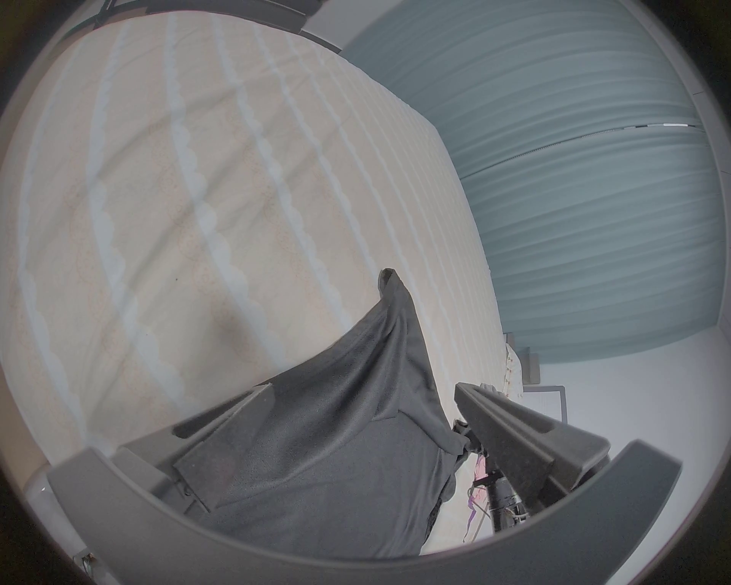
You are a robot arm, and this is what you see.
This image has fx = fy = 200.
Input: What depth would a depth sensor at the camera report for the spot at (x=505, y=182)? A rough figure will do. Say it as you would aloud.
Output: Forty inches.
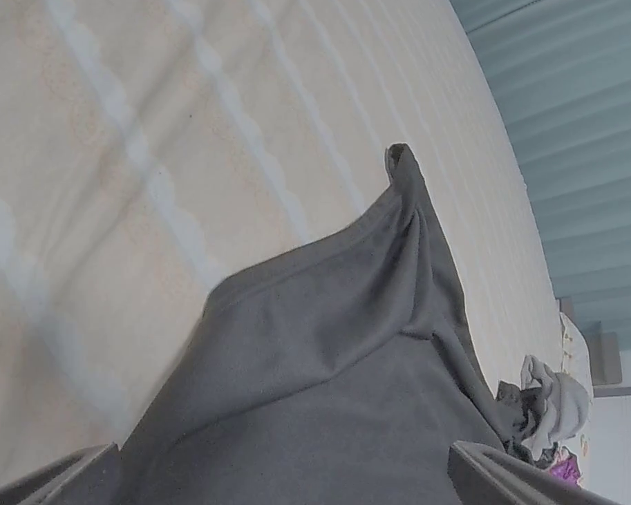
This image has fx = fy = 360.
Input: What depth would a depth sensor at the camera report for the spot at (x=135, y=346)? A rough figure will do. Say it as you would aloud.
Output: Five inches.
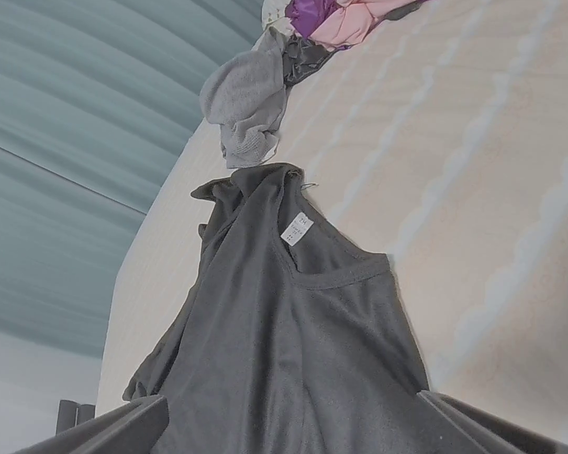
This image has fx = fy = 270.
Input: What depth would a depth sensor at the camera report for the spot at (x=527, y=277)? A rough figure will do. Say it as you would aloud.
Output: Four inches.
